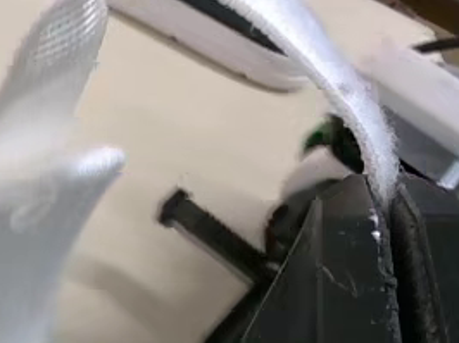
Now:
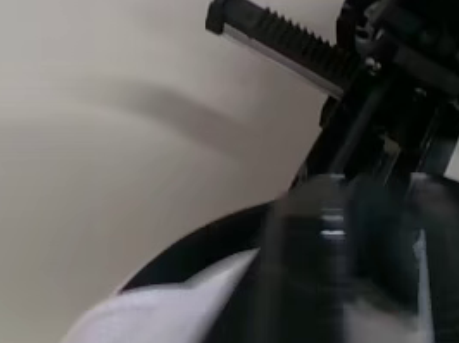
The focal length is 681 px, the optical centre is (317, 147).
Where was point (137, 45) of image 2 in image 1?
[99, 227]
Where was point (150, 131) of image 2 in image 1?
[87, 298]
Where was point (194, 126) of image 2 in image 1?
[125, 301]
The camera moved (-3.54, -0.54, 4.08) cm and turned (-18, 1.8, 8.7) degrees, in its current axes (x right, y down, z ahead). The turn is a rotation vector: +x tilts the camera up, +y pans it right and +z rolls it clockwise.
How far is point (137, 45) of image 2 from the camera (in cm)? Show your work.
In image 1: (99, 227)
Lens distortion: small
Corrected for the turn = (99, 227) rotated by (18, -1.8, -8.7) degrees = (72, 46)
Shift in x = 72 - 137 = -65 px
Pixels from centre = 72 - 317 = -245 px
Depth = (focal length * move right - pixels from centre * move ahead) / shift = (681 * (-3.54) - (-245) * 4.08) / (-65) = (-2410.74 - (-999.6)) / (-65) = -1411.14 / (-65) = 21.7 cm
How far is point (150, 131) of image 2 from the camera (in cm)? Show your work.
In image 1: (87, 298)
Lens distortion: small
Corrected for the turn = (87, 298) rotated by (18, -1.8, -8.7) degrees = (78, 117)
Shift in x = 78 - 150 = -72 px
Pixels from centre = 78 - 317 = -239 px
Depth = (focal length * move right - pixels from centre * move ahead) / shift = (681 * (-3.54) - (-239) * 4.08) / (-72) = (-2410.74 - (-975.12)) / (-72) = -1435.62 / (-72) = 19.9 cm
